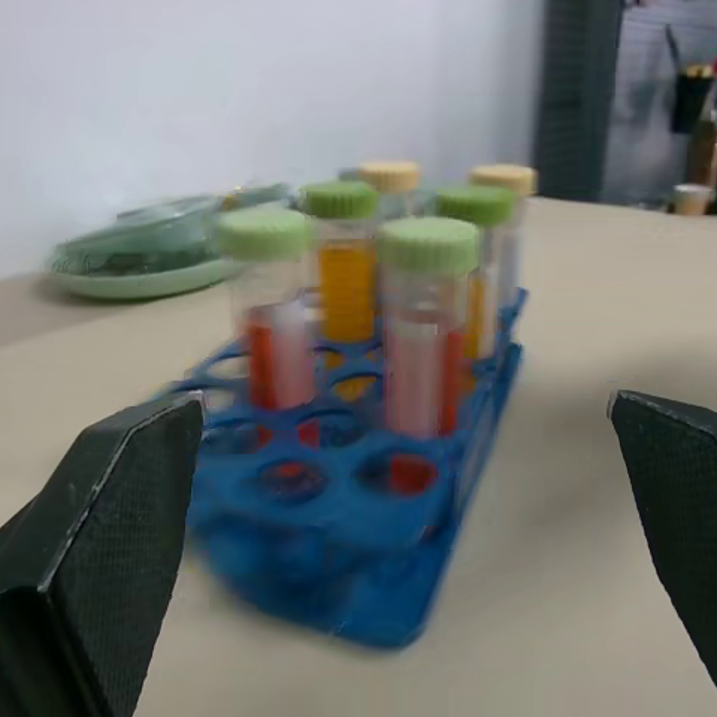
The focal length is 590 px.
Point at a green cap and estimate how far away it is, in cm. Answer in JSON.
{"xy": [430, 245], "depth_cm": 18.9}
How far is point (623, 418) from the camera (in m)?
0.10
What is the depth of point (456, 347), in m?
0.21
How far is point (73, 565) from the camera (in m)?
0.06
